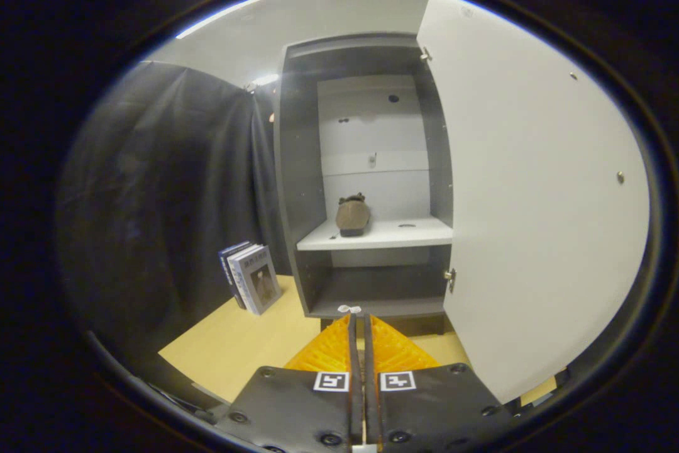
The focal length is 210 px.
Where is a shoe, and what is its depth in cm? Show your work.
Position in the image: (353, 215)
Edges: (335, 221), (370, 211)
Size in the image = √((370 - 335)² + (221 - 211)²) = 36 px
Physical size ≈ 8.1 cm
Distance = focal length × physical size / size in the image = 210 × 8.1 / 36 = 47.2 cm
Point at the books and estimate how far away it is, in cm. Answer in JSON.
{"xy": [251, 277], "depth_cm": 59.2}
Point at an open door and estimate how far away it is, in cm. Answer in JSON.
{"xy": [532, 207], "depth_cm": 15.7}
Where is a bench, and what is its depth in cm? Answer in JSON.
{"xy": [237, 343], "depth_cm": 45.1}
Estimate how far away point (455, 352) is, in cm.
41.7
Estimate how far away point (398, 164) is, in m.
0.618
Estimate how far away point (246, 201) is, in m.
0.853
